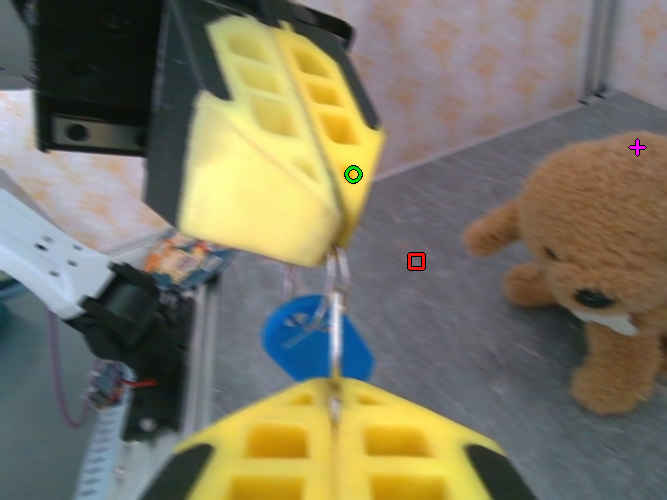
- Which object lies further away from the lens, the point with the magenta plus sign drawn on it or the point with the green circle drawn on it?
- the point with the magenta plus sign drawn on it
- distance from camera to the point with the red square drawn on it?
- 52.1 cm
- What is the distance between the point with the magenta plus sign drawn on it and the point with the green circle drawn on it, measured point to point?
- 22.9 cm
